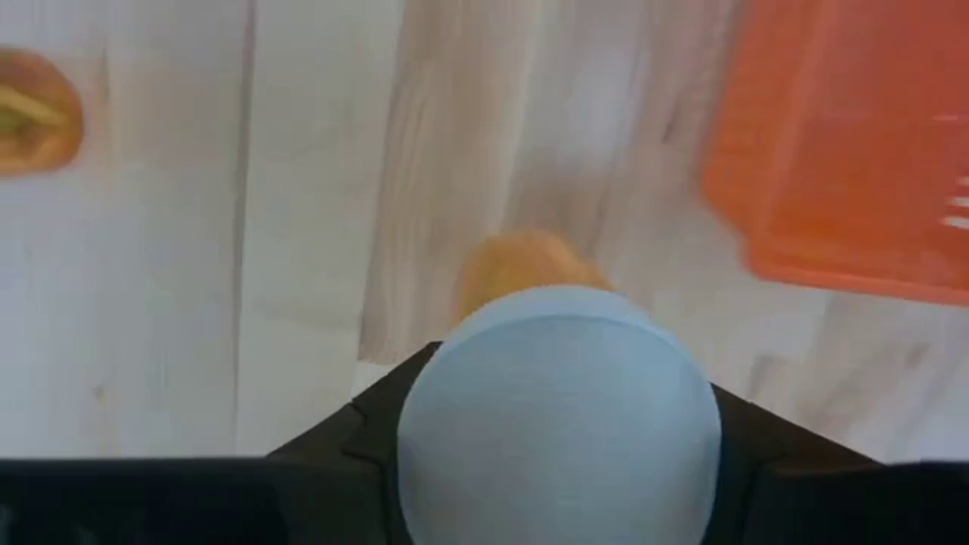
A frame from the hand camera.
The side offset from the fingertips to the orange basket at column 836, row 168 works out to 11 centimetres right.
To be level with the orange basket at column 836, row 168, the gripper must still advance 8 centimetres.
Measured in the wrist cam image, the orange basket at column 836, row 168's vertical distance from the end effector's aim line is 3 centimetres up.
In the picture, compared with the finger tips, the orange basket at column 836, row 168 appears higher.
